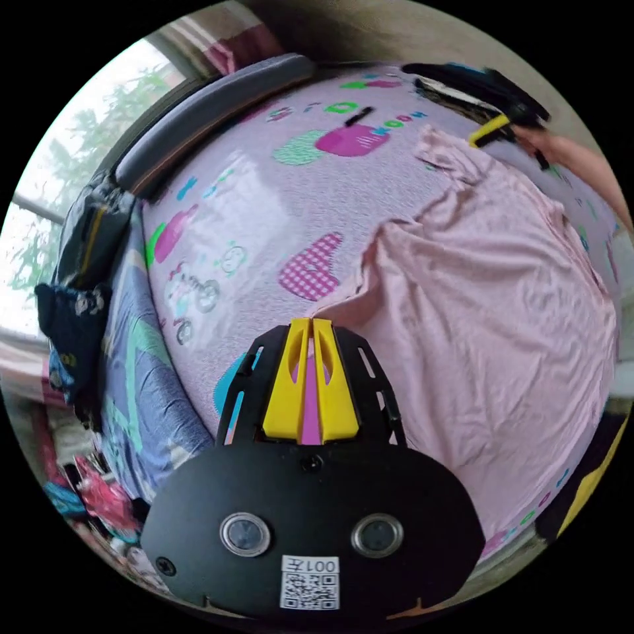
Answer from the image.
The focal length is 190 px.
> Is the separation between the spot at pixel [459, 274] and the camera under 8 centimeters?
no
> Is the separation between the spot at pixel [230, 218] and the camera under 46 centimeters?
yes
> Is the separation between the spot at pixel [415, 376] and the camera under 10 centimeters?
no
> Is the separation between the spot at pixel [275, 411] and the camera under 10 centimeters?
yes
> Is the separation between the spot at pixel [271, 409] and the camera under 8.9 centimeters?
yes
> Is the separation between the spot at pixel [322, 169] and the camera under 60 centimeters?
yes
